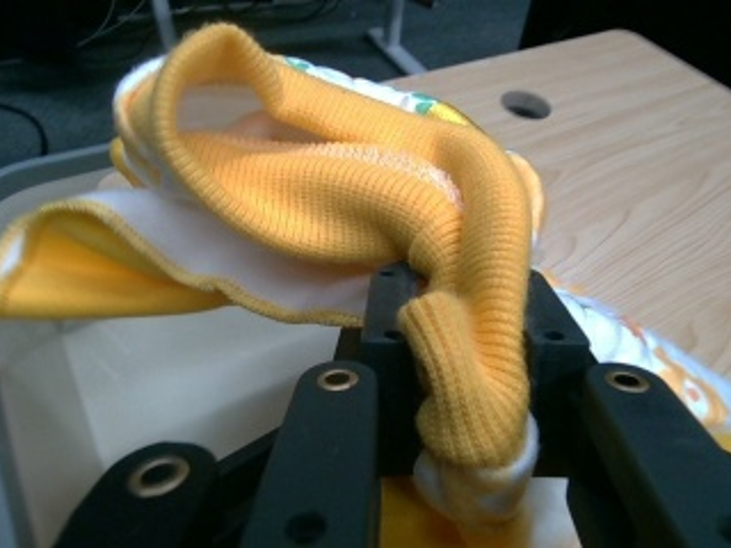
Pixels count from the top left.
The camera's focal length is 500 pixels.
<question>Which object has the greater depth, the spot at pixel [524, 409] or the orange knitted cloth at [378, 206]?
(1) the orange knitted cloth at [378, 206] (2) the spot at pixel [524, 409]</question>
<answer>(1)</answer>
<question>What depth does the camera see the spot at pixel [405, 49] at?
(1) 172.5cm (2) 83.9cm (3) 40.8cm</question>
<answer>(1)</answer>
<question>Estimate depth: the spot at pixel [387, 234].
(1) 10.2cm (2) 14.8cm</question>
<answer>(1)</answer>
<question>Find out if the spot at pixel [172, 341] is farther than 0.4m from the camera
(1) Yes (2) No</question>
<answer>(2)</answer>
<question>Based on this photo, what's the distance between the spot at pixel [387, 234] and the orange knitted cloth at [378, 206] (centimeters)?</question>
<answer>0.6cm</answer>
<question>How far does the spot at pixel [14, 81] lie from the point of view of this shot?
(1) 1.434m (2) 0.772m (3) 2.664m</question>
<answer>(1)</answer>
